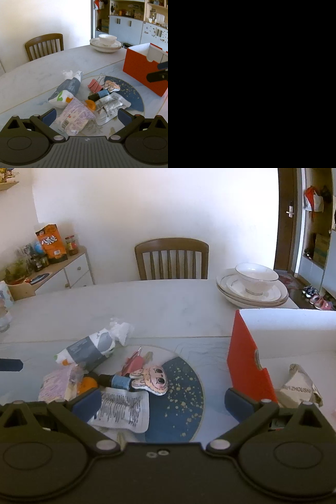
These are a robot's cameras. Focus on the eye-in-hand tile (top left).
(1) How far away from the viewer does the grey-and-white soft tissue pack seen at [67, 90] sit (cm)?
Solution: About 23.1 centimetres.
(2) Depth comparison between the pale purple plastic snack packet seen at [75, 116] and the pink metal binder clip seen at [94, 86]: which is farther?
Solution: the pink metal binder clip
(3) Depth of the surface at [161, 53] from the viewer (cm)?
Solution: Roughly 40.6 centimetres from the viewpoint.
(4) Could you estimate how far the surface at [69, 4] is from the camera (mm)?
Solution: Estimated at 877 millimetres.
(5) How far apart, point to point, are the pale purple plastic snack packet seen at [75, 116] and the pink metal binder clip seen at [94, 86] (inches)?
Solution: Approximately 5.6 inches.
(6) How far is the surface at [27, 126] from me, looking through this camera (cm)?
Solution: Somewhere near 7.7 centimetres.
